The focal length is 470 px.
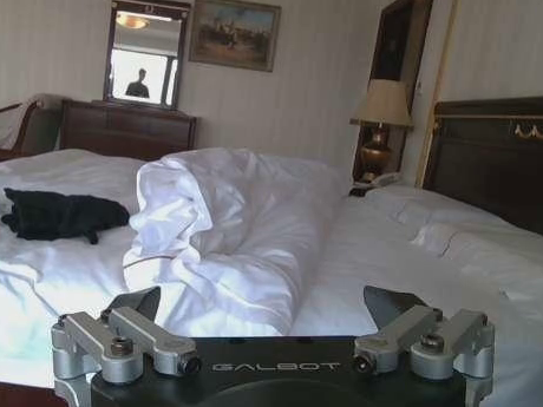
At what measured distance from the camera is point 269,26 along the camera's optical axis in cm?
430.2

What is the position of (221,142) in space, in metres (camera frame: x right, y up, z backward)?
(-0.489, 0.595, -4.463)

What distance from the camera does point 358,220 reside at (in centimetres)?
204.0

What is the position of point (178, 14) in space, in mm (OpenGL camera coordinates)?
(-853, 1739, -4168)

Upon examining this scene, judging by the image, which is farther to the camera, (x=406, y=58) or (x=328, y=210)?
(x=406, y=58)

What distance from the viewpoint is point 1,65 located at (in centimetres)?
414.0

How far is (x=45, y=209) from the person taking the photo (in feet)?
3.67

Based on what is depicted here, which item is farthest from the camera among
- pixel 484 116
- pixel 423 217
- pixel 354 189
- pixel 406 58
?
pixel 406 58

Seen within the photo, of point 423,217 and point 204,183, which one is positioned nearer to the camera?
point 204,183

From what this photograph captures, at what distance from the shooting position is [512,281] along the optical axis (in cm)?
126.1

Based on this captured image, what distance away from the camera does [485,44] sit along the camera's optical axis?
2.49m

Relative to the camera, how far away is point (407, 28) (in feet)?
12.72

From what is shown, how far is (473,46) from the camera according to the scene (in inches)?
102.80

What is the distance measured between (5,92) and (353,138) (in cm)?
336.5

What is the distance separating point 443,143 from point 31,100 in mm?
3045

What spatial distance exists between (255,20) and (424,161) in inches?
87.60

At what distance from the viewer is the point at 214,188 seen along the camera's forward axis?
39.41 inches

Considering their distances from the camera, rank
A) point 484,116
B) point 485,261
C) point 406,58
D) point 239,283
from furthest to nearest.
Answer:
1. point 406,58
2. point 484,116
3. point 485,261
4. point 239,283

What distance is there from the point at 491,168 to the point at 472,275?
3.269 feet

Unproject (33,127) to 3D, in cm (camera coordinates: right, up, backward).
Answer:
(-196.5, 62.4, -367.9)

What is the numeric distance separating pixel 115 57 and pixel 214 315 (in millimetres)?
3919

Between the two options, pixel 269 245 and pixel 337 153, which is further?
pixel 337 153

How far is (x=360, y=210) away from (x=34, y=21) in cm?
361.8
